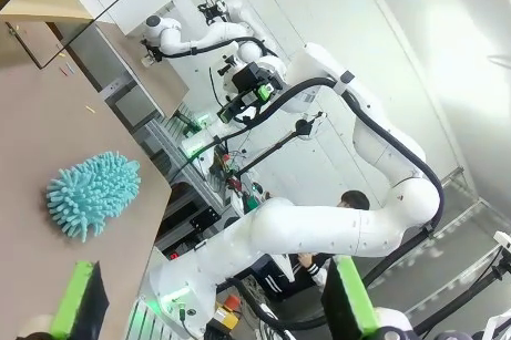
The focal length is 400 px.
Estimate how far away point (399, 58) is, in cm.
297.1
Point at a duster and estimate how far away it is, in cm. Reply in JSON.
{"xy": [92, 194], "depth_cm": 60.6}
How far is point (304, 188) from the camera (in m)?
3.396
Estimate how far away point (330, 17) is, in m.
2.945
